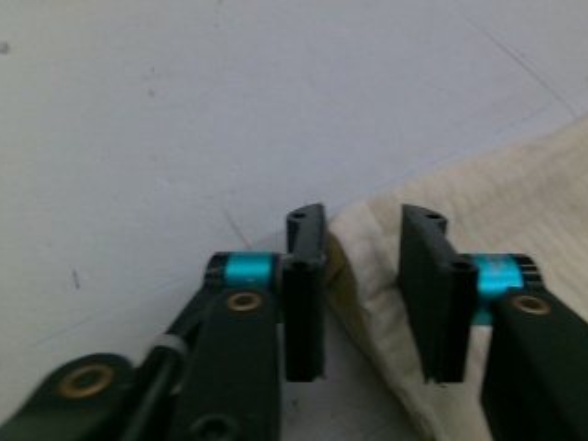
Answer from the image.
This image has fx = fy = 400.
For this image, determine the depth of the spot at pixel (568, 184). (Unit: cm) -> Maybe 11.8 cm.
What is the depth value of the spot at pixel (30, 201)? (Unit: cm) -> I'd estimate 12.0 cm.
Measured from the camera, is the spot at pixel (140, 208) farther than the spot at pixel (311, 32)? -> No.
